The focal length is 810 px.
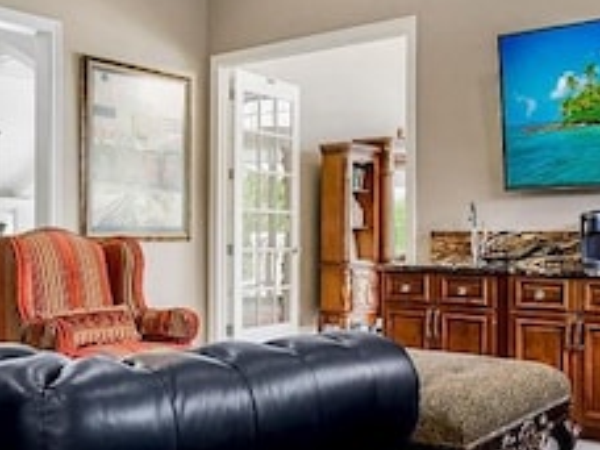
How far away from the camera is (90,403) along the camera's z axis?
1258 millimetres

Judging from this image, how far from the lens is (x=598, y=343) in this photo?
390cm

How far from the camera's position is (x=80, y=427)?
1.23m

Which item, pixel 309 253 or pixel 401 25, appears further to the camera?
pixel 309 253

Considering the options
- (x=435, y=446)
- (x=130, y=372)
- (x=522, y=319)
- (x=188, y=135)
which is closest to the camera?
(x=130, y=372)

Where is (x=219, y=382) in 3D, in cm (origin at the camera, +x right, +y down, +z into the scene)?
(-14, 28, 146)

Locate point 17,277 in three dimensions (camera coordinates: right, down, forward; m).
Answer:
(-1.43, 0.27, 4.21)

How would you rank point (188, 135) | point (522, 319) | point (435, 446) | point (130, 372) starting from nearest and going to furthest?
point (130, 372) → point (435, 446) → point (522, 319) → point (188, 135)

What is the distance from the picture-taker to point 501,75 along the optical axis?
4747 millimetres

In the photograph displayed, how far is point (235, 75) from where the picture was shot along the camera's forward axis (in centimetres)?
638

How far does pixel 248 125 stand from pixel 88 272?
2.44 meters

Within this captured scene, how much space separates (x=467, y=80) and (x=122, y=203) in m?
2.57

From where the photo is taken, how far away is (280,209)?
6.93 metres

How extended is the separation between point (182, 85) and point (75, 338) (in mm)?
2739

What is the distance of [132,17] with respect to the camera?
595 centimetres

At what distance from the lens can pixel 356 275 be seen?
806 centimetres

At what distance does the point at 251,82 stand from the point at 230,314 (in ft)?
6.08

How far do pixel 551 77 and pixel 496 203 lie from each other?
2.66ft

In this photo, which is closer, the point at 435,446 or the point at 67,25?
the point at 435,446

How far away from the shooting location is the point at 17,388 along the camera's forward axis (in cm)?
125

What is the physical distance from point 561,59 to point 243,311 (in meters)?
3.26

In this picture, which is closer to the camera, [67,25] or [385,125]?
[67,25]

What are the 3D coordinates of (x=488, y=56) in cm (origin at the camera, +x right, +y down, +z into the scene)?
(115, -103, 487)
